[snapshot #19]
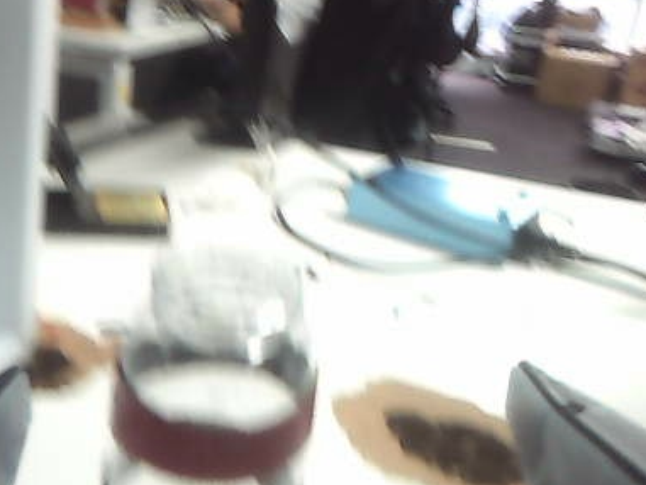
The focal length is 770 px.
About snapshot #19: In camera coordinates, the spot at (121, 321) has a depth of 46.8 centimetres.
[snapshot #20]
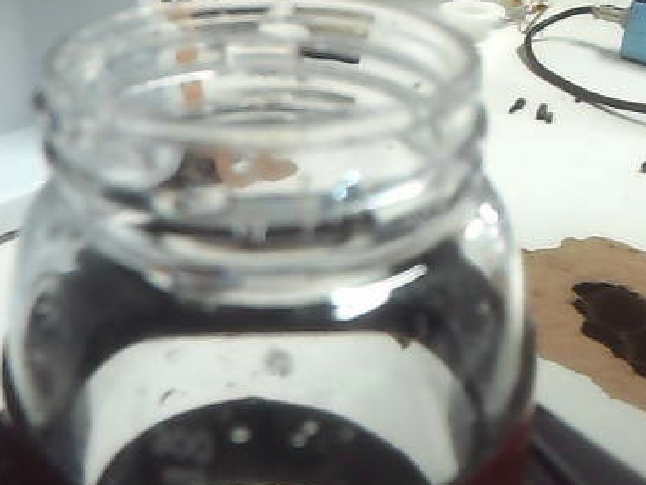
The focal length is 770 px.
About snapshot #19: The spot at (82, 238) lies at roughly 56.0 centimetres from the camera.
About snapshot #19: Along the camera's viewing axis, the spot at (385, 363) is 45.1 centimetres out.
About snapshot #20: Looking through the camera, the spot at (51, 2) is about 29.5 centimetres away.
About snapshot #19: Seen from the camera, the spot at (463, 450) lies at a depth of 38.0 centimetres.
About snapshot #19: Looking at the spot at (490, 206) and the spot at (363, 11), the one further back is the spot at (363, 11).
